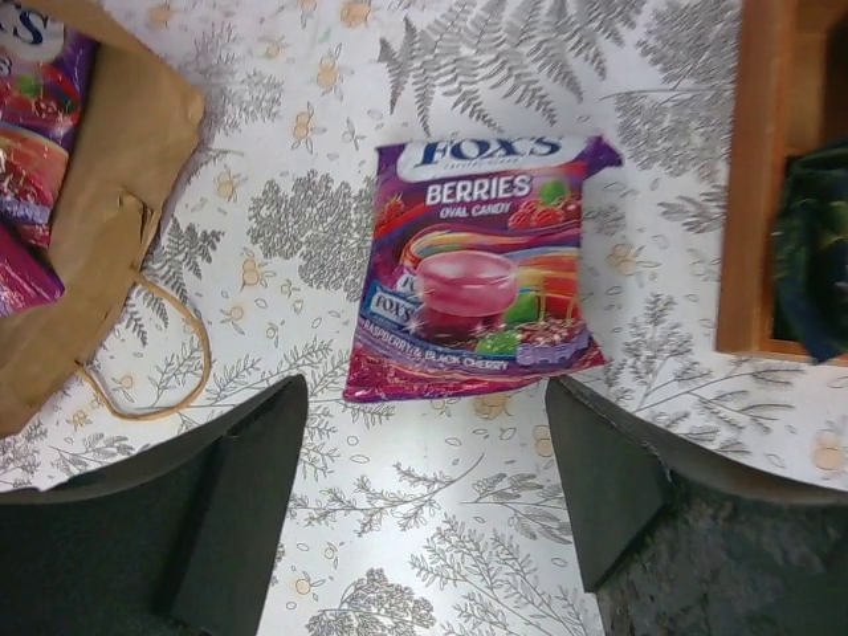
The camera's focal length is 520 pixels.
The gripper lines up with the berry pouch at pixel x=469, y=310 by moving to the right.
The gripper lines up with the brown wooden tray at pixel x=808, y=86 by moving to the right.
For the brown wooden tray at pixel x=808, y=86 versus the berry pouch in the camera frame, the vertical direction is up.
